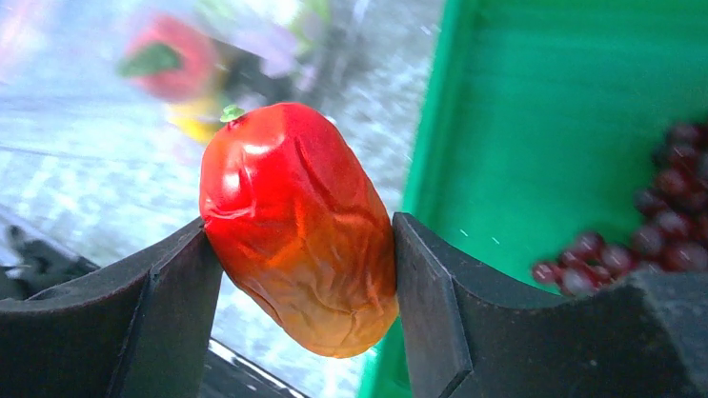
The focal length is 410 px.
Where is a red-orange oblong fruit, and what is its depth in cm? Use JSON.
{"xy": [302, 227], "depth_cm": 11.0}
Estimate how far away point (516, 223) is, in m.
0.337
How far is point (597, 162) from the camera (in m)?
0.321
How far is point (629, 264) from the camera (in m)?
0.269
